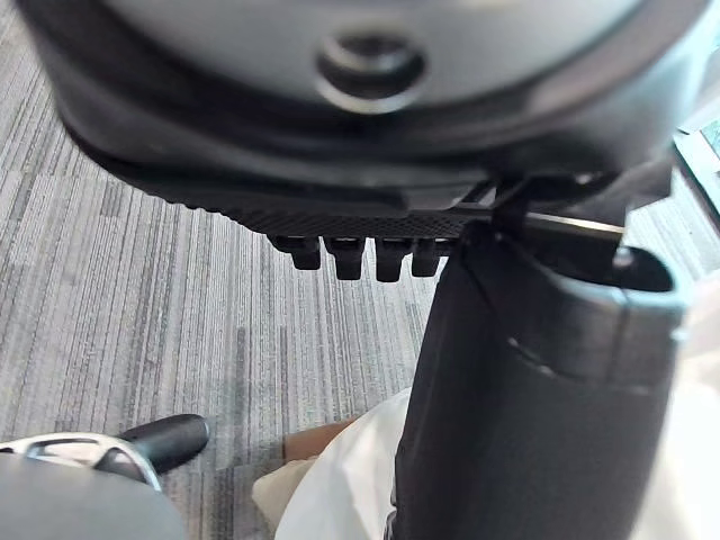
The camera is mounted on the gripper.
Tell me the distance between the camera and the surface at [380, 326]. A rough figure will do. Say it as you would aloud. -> seven hundred twenty-eight millimetres
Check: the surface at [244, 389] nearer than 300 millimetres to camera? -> no
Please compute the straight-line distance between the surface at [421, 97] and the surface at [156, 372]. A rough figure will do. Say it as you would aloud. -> six hundred forty millimetres
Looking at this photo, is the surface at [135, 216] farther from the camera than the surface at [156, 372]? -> yes
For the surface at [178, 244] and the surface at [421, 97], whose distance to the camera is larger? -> the surface at [178, 244]
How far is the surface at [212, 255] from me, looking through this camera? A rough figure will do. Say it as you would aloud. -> six hundred fifty-three millimetres
